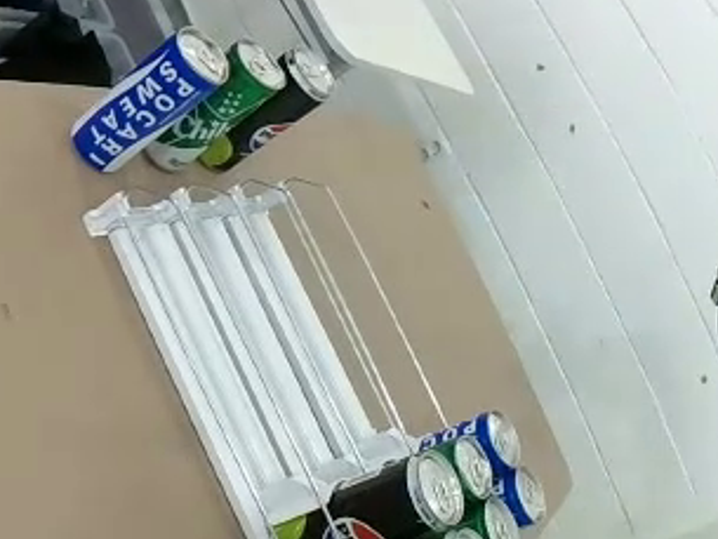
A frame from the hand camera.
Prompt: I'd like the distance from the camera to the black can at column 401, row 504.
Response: About 54.6 cm

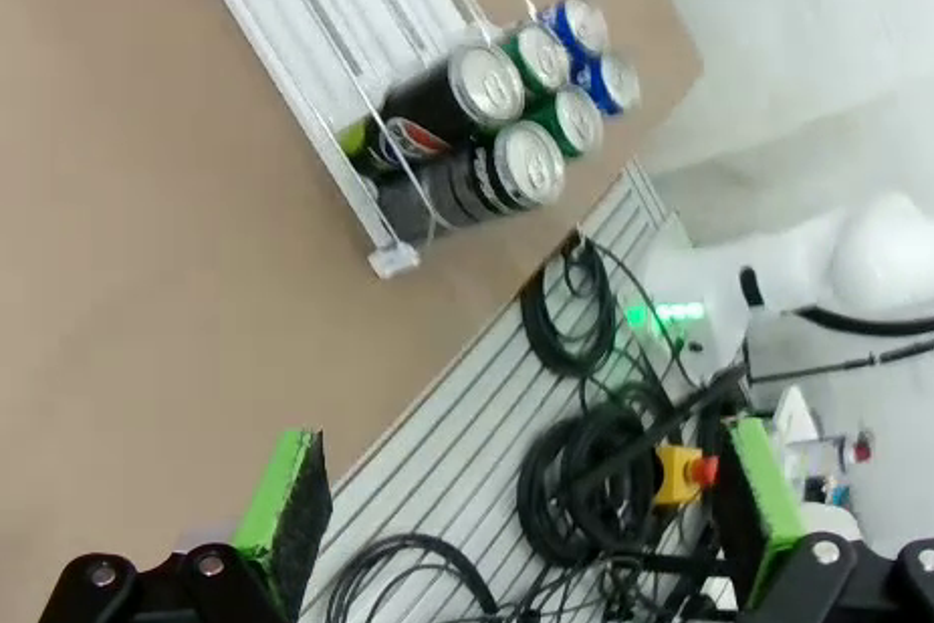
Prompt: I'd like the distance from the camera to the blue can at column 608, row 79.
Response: About 54.1 cm

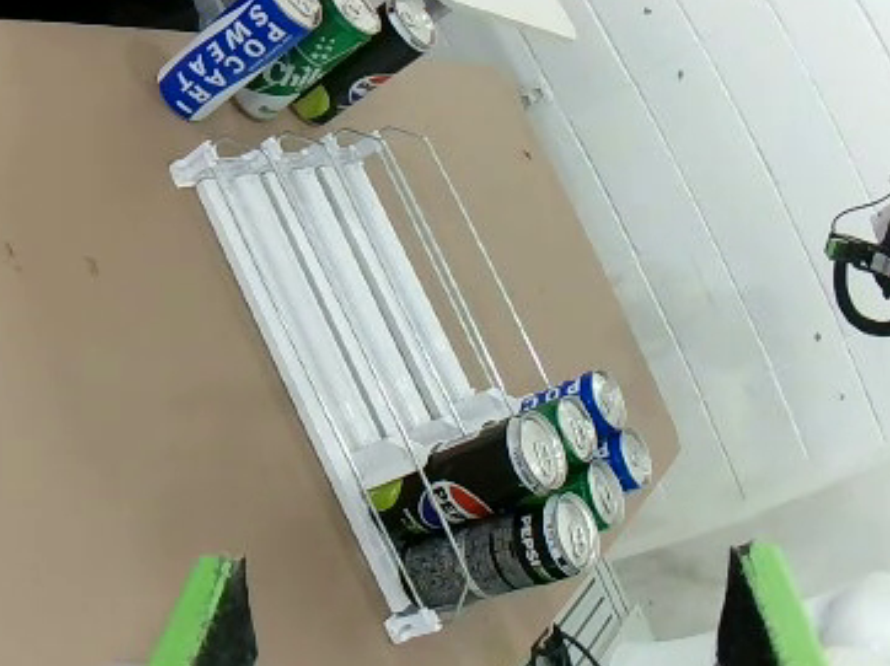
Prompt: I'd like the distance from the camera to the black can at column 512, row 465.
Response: About 54.3 cm

